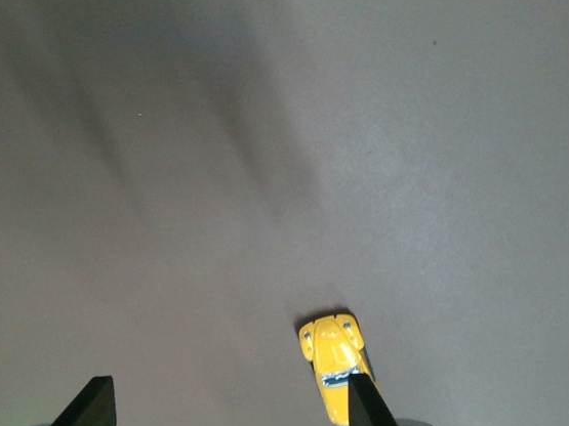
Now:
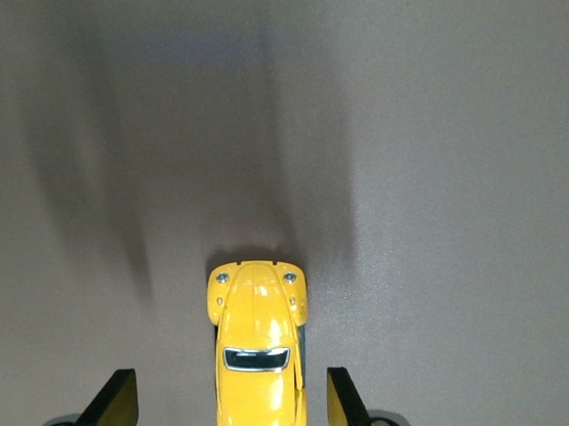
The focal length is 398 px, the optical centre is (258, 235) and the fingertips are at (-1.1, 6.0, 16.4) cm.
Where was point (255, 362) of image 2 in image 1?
[341, 380]
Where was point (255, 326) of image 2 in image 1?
[334, 357]
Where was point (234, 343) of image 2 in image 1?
[325, 371]
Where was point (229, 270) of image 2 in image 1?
[309, 329]
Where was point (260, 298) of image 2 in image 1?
[333, 340]
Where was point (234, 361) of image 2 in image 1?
[328, 382]
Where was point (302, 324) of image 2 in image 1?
[362, 349]
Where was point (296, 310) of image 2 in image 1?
[356, 343]
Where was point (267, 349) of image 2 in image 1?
[346, 370]
